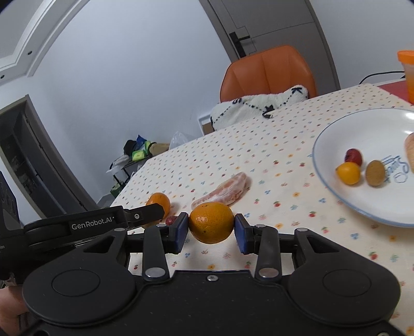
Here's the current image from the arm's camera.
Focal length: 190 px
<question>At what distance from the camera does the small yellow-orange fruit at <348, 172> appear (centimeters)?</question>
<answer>15.9 cm</answer>
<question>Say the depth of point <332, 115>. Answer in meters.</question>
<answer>0.309 m</answer>
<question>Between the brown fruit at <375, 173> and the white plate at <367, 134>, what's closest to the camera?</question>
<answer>The brown fruit</answer>
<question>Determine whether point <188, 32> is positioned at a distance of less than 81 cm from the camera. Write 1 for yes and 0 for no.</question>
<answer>0</answer>
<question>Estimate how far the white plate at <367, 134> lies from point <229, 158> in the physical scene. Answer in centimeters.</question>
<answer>24.1 cm</answer>
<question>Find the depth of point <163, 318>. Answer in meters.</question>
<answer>0.038 m</answer>
